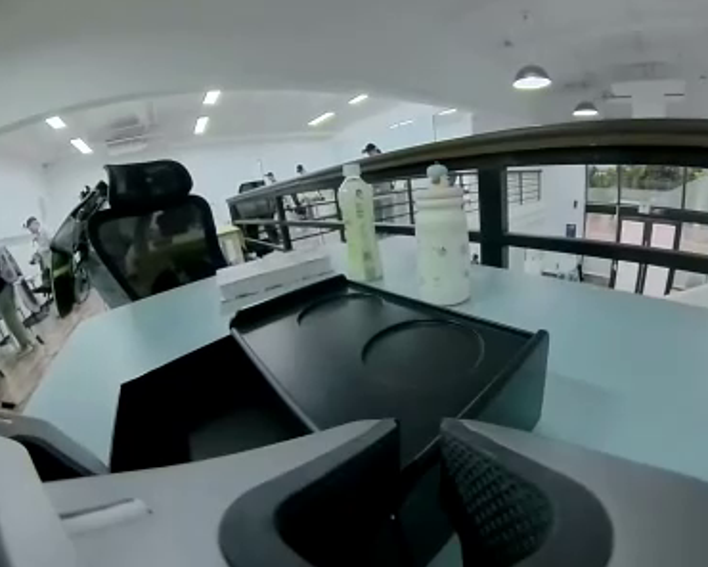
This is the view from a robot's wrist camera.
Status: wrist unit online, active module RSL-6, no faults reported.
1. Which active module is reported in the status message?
RSL-6
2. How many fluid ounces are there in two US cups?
16 US fluid ounces
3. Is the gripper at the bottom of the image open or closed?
The gripper appears to be open, as there is a gap between its two fingers.
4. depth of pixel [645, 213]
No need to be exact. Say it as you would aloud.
fifteen feet
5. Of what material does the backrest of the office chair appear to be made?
The backrest appears to be made of black mesh fabric.
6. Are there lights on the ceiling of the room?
Yes, there are several lights on the ceiling.
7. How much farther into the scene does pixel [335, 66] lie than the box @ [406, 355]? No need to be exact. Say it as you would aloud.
nine feet
